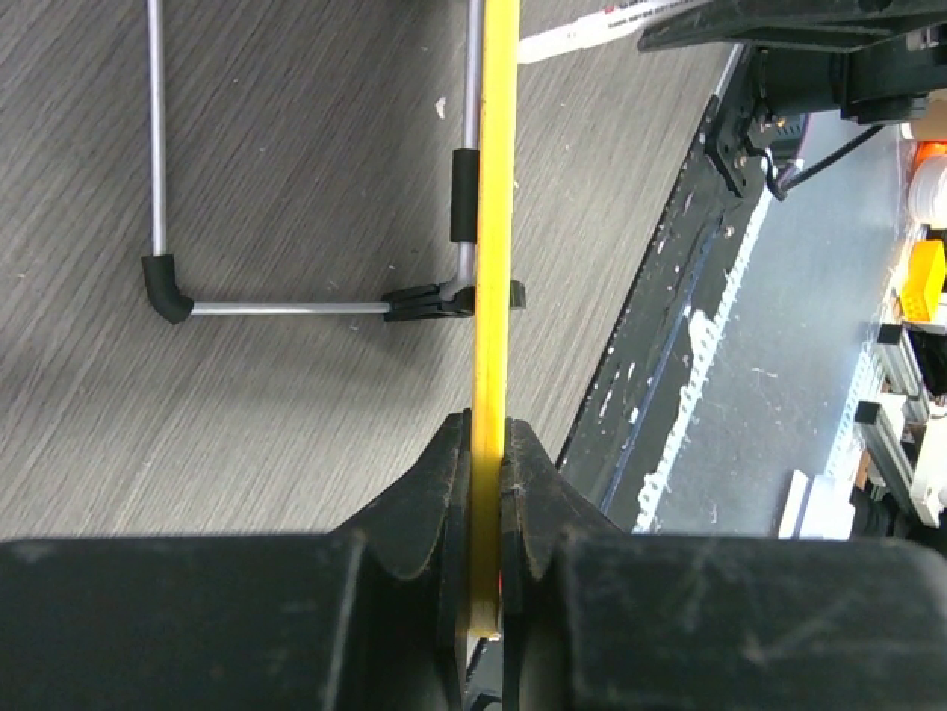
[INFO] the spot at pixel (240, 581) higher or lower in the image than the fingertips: Lower.
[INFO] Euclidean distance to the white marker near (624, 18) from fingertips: 155 mm.
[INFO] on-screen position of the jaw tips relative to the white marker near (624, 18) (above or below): Below.
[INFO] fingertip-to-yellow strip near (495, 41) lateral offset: Right: 3 mm.
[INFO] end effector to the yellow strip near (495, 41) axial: 23 mm.
